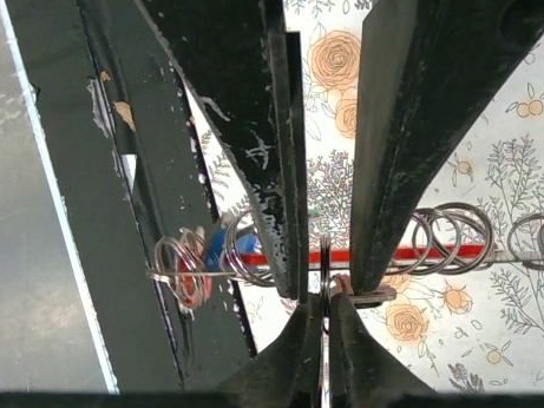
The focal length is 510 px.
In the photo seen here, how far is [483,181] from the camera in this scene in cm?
32.9

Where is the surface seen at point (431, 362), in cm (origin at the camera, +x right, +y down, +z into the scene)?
(11.3, 11.2, 34.4)

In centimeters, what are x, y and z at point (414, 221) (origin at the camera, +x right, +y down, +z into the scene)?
(9.8, 1.2, 34.3)

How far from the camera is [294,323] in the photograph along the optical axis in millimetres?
113

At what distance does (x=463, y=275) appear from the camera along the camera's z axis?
336mm

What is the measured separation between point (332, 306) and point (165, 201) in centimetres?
28.8

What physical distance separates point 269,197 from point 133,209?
0.326m

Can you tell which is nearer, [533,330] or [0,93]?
[533,330]

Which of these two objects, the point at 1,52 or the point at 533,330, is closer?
the point at 533,330

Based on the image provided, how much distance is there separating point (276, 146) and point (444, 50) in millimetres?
31

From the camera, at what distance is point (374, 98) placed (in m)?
0.103

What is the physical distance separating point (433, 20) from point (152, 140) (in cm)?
35.0

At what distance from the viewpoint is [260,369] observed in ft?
0.286

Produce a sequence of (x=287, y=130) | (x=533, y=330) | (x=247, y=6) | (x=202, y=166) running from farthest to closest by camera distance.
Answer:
(x=202, y=166)
(x=533, y=330)
(x=287, y=130)
(x=247, y=6)

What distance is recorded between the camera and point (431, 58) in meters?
0.072

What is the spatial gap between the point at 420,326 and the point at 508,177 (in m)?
0.118

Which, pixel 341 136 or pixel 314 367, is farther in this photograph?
pixel 341 136

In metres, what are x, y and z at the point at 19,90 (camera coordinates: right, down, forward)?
(-0.196, -0.088, 0.430)

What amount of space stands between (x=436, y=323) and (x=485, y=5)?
0.311 meters

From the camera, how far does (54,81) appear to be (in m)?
0.419

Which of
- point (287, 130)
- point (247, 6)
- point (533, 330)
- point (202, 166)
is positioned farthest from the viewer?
point (202, 166)

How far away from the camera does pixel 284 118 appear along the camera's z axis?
0.086 m

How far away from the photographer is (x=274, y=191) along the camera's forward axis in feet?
0.313
